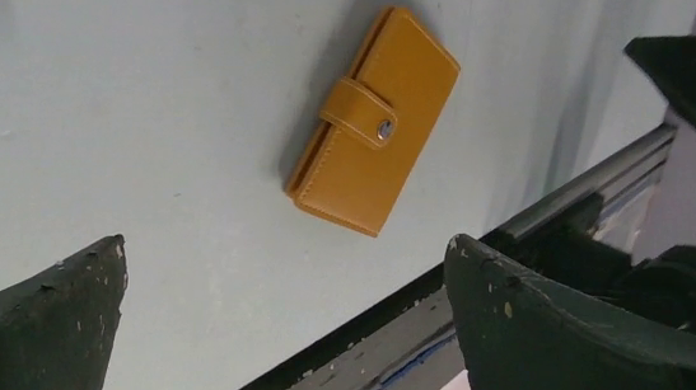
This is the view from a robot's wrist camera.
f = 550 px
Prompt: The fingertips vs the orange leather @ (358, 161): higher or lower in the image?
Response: Lower

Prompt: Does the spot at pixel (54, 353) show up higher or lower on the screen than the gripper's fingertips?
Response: Lower

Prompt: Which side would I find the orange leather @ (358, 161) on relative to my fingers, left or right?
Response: Right

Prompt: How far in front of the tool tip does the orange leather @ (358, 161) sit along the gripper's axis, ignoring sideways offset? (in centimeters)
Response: 9.7 cm

